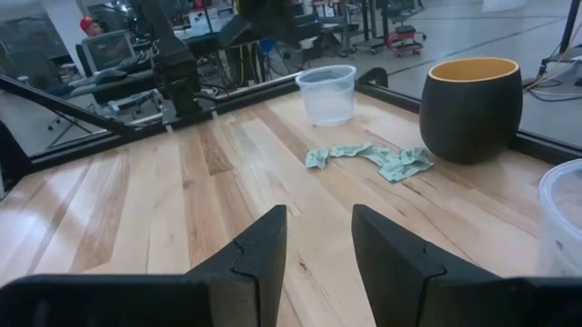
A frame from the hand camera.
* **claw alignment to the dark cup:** 17.5 cm to the right, then 0.5 cm up
